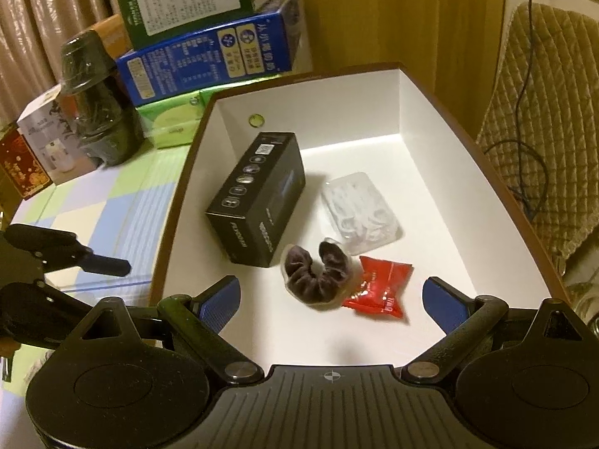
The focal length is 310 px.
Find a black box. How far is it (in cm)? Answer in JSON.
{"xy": [250, 211], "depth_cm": 26.2}
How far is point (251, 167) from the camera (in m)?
0.30
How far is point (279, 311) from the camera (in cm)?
27.6
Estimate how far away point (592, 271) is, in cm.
50.7
